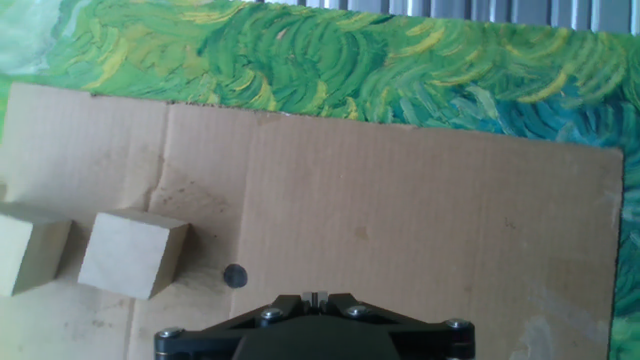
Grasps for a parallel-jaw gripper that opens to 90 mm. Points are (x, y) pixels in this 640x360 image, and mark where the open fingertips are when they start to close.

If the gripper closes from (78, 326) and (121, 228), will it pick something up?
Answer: No

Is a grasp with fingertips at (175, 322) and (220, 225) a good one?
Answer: No

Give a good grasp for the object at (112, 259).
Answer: [[119, 296], [164, 209]]

